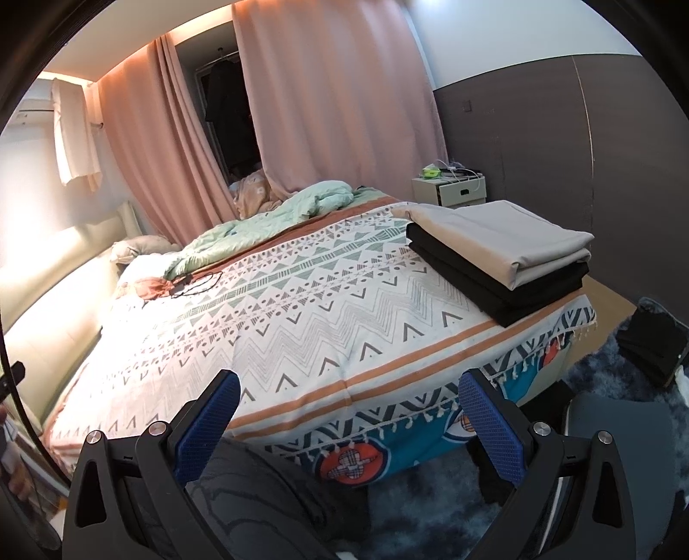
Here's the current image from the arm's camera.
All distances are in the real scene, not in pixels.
Straight-line distance, point column 546, row 207 to point column 321, row 70: 6 ft.
The distance from the camera to point column 321, row 70 is 5 ft.
The direct distance between point column 256, row 260 and point column 522, row 143 works out to 5 ft.
Along the camera's viewing axis, point column 244, row 163 is 7 ft out.
